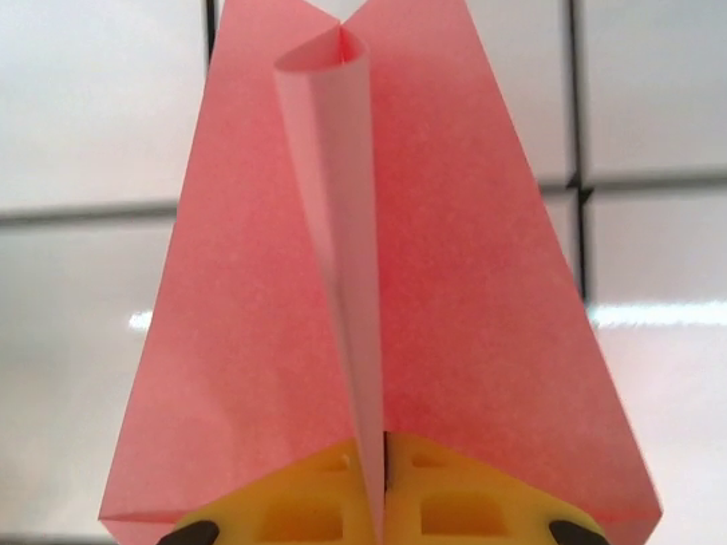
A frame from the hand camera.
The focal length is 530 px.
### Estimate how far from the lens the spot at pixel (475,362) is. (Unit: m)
0.099m.

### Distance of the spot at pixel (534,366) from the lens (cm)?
9.9cm.

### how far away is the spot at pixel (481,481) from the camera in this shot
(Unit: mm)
73mm.

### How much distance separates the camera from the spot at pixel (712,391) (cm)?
13.5cm.

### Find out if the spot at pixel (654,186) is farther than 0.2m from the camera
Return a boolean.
False

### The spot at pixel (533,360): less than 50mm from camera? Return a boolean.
False

